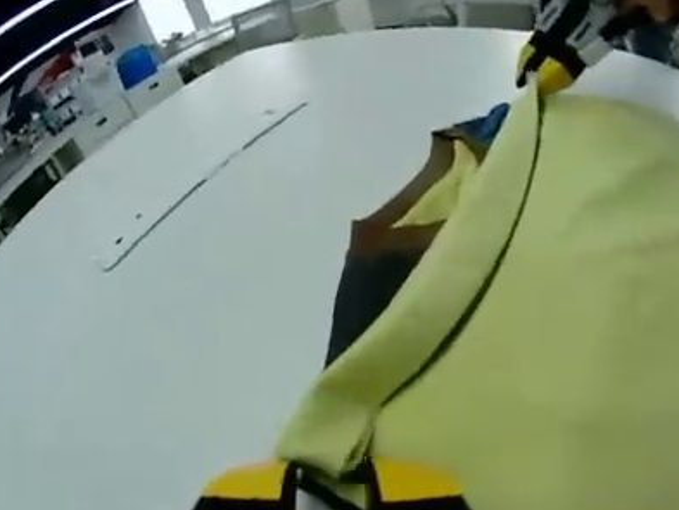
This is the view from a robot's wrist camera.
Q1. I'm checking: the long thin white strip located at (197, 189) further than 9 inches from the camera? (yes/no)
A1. yes

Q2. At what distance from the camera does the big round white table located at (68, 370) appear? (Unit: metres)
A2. Somewhere near 0.201 metres.

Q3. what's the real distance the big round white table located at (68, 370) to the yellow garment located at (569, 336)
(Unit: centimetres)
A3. roughly 30.6 centimetres

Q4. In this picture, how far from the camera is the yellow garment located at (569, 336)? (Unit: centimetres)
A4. I'd estimate 12.9 centimetres.

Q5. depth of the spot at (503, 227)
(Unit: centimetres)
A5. It's about 18.1 centimetres away.

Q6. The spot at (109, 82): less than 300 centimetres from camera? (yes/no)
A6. yes

